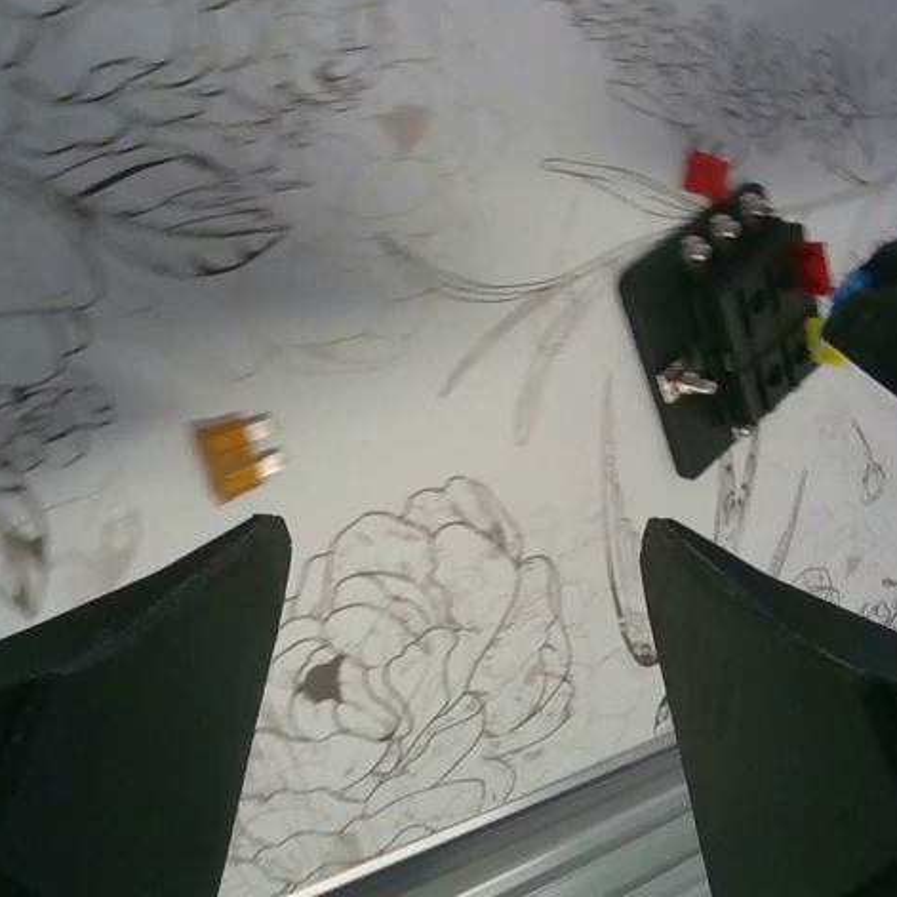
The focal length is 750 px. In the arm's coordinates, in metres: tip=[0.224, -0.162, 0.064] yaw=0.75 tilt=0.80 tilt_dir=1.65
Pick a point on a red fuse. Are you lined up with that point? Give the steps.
Red fuse: at (814, 277)
Spot straight below the gripper: (323, 458)
Offset right in the image ≈ 0.165 m
Offset up in the image ≈ 0.043 m
Image right, in the arm's axes = (cos(yaw), sin(yaw)) = (cos(0.75), sin(0.75)) = (0.732, 0.682)
Image up, in the arm's axes = (-sin(yaw), cos(yaw)) = (-0.682, 0.732)
Move = offset right × image right + offset up × image up = 0.165 × (0.732, 0.682) + 0.043 × (-0.682, 0.732) = (0.091, 0.144) m
New position = tip + move = (0.224, -0.162) + (0.091, 0.144) = (0.315, -0.018) m
Distance to move = √(0.091² + 0.144²) = 0.170 m
Lined up (within 0.02 m)? 0.170 ≥ 0.02, so no
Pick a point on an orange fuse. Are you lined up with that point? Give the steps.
Orange fuse: at (237, 459)
Spot straight below the gripper: (323, 458)
Offset right in the image ≈ -0.023 m
Offset up in the image ≈ 0.004 m
Image right, in the arm's axes = (cos(yaw), sin(yaw)) = (cos(0.75), sin(0.75)) = (0.732, 0.682)
Image up, in the arm's axes = (-sin(yaw), cos(yaw)) = (-0.682, 0.732)
Move = offset right × image right + offset up × image up = -0.023 × (0.732, 0.682) + 0.004 × (-0.682, 0.732) = (-0.020, -0.013) m
New position = tip + move = (0.224, -0.162) + (-0.020, -0.013) = (0.204, -0.175) m
Distance to move = √((-0.020)² + (-0.013)²) = 0.024 m
Lined up (within 0.02 m)? 0.024 ≥ 0.02, so no
